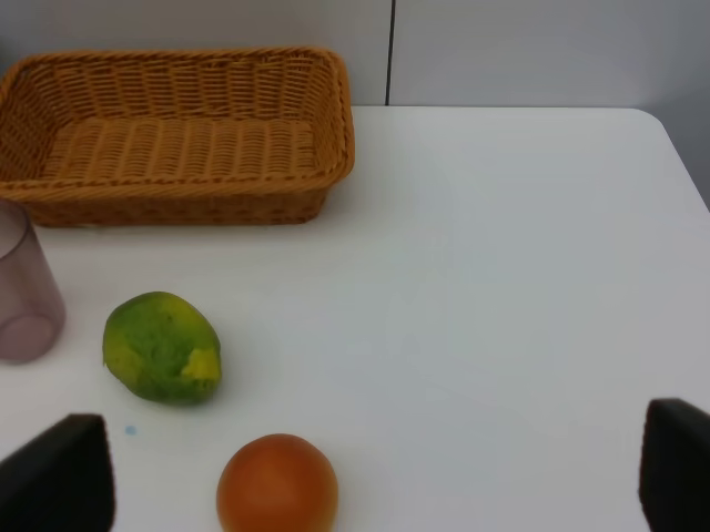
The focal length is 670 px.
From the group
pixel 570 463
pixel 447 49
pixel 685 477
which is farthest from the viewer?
pixel 447 49

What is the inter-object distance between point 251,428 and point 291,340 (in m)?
0.071

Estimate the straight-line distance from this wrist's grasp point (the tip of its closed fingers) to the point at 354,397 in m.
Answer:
0.320

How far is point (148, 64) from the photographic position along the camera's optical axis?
604mm

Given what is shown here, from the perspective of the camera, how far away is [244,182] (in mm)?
481

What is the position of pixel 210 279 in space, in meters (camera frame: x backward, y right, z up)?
(-0.506, -0.108, -0.007)

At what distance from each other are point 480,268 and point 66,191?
308 millimetres

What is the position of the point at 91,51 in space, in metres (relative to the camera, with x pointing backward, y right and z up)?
(-0.600, -0.233, 0.195)

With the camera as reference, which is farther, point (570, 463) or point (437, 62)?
point (437, 62)

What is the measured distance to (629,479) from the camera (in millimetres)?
398

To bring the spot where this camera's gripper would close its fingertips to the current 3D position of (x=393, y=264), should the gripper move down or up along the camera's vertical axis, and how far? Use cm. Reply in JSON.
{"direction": "up", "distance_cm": 3.6}

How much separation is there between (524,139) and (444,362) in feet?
0.902

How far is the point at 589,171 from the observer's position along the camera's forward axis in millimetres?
597

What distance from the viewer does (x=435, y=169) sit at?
1.965 feet

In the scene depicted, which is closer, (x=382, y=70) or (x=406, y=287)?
(x=406, y=287)

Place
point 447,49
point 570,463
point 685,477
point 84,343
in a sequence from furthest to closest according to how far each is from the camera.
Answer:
point 447,49 > point 84,343 > point 570,463 > point 685,477

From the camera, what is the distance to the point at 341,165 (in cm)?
49.9

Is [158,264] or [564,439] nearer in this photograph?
[564,439]

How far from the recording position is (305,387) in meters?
0.440

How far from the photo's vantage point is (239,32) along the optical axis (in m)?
0.609

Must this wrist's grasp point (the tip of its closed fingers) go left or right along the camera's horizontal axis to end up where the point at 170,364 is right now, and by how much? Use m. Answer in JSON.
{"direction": "left", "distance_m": 0.111}

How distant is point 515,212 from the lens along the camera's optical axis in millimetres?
560

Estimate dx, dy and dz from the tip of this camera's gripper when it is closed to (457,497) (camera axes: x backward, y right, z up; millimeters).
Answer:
(-270, 55, -100)

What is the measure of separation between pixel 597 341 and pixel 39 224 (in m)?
0.432

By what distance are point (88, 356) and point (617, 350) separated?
36.1 centimetres

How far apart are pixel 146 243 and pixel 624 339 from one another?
364 millimetres

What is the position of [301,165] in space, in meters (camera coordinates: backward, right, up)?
(-0.590, -0.046, 0.093)
